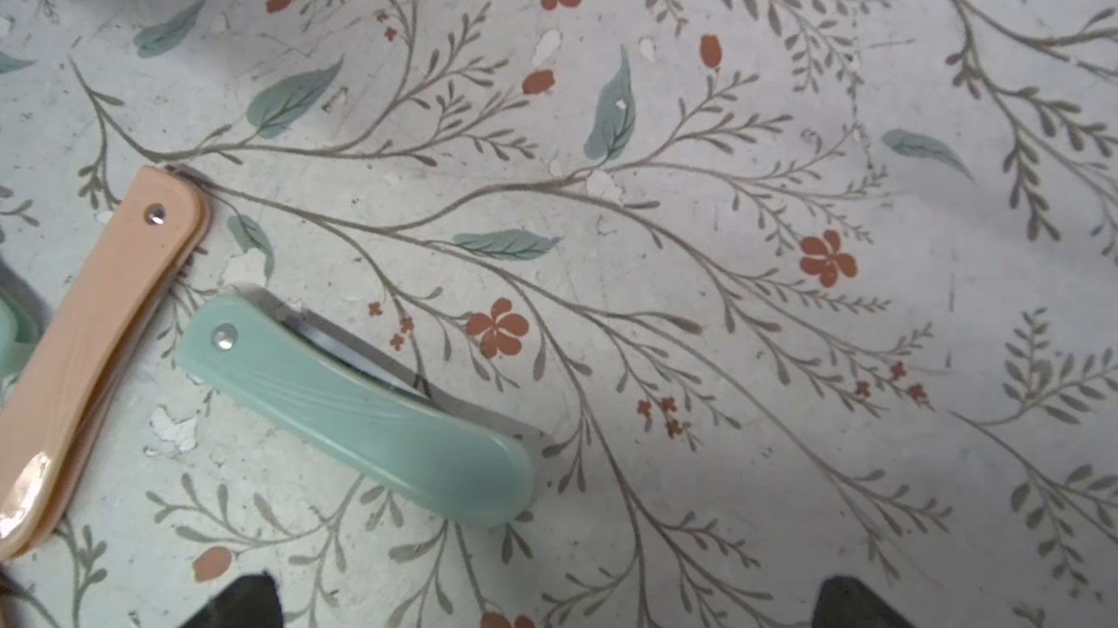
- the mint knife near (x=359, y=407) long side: 9.9cm.
